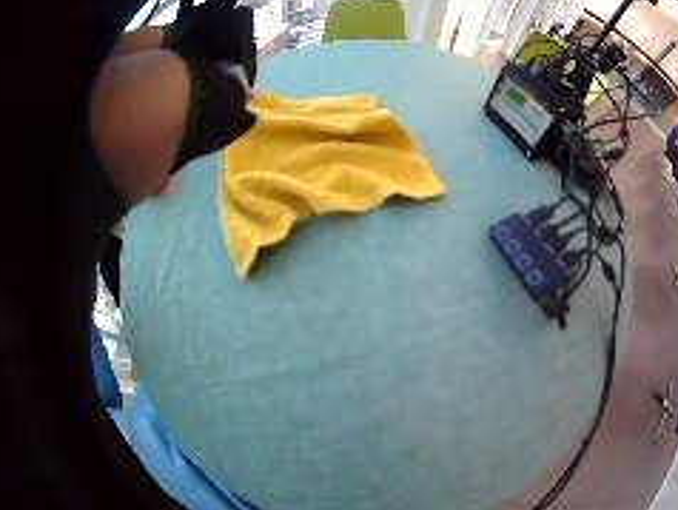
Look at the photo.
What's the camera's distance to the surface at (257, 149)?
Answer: 264 millimeters
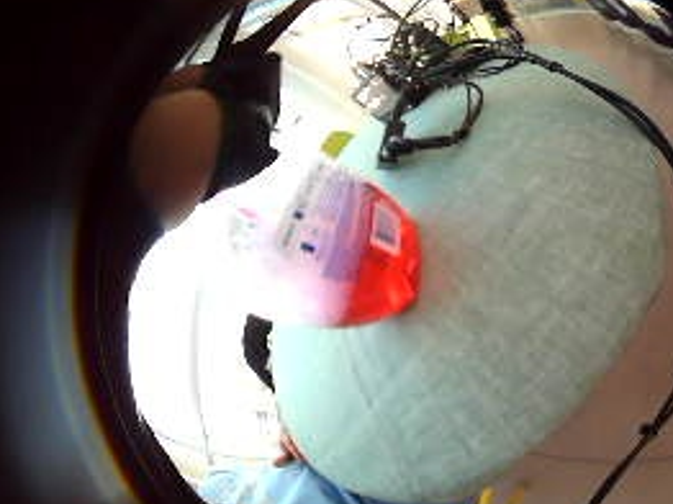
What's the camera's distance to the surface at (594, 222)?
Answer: 31 millimeters
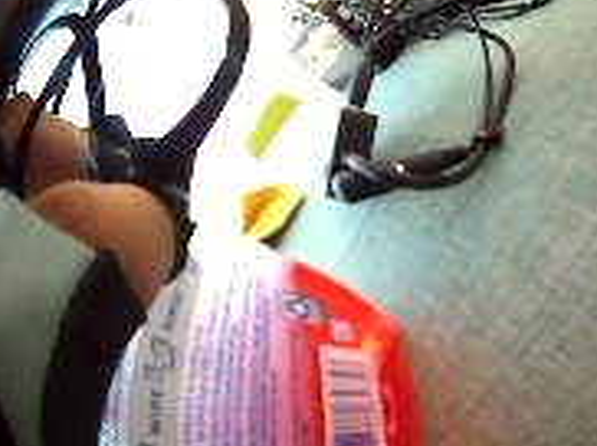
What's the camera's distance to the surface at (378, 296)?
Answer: 115 millimeters
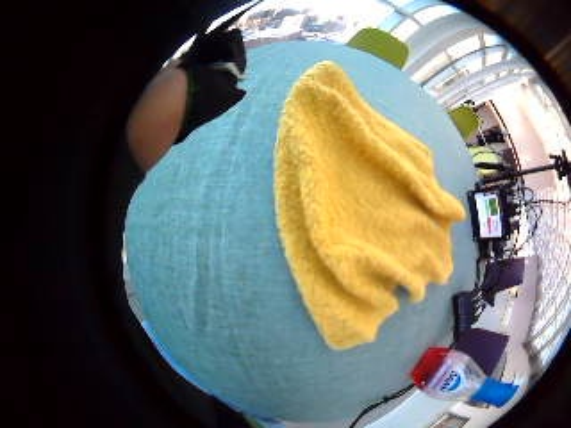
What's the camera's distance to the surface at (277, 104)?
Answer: 117 millimeters
